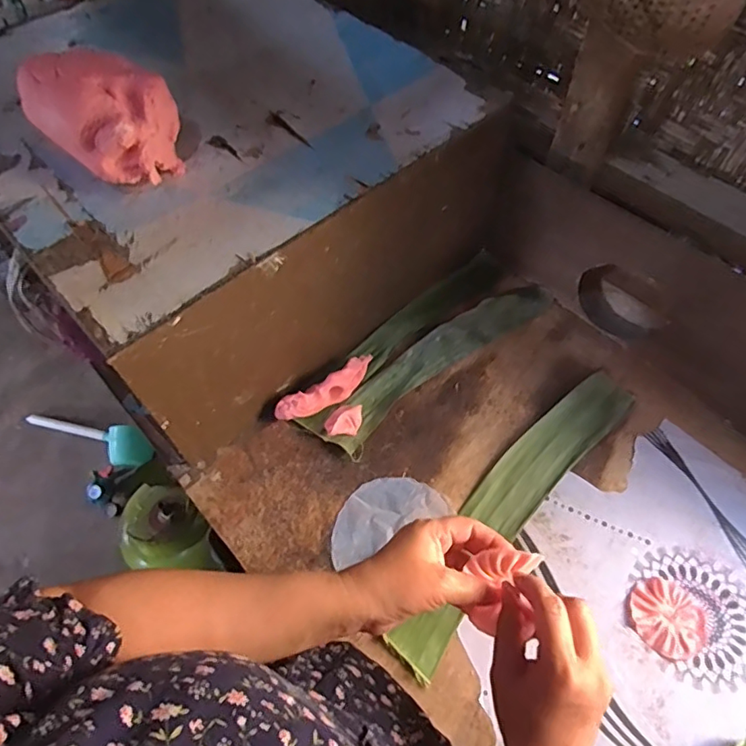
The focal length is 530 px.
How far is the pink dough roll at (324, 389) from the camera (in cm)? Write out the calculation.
Edge pixels: (273, 415), (372, 358)
True span ≈ 14.3 cm
Span in pixels = √((372 − 273)² + (415 − 358)²) = 114 px
Depth = focal length × true span ÷ span in pixels = 530 × 14.3 ÷ 114 = 66.5 cm
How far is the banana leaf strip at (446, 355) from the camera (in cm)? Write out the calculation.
Edge pixels: (333, 443), (530, 288)
True span ≈ 33.6 cm
Span in pixels = √((530 − 333)² + (443 − 288)²) = 251 px
Depth = focal length × true span ÷ span in pixels = 530 × 33.6 ÷ 251 = 70.9 cm
